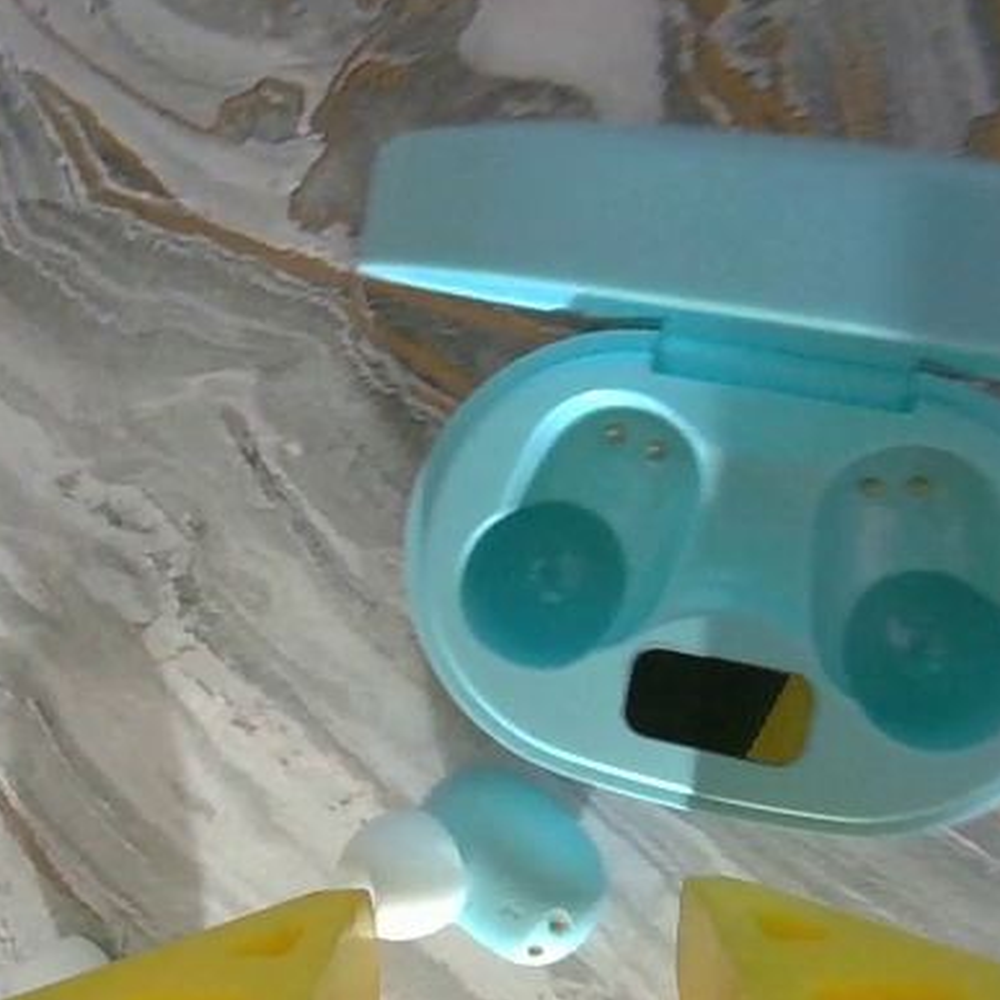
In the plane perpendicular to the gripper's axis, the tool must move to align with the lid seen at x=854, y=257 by 1.8 cm right and 6.3 cm up.
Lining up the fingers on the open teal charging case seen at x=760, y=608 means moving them 1.9 cm right and 3.2 cm up.
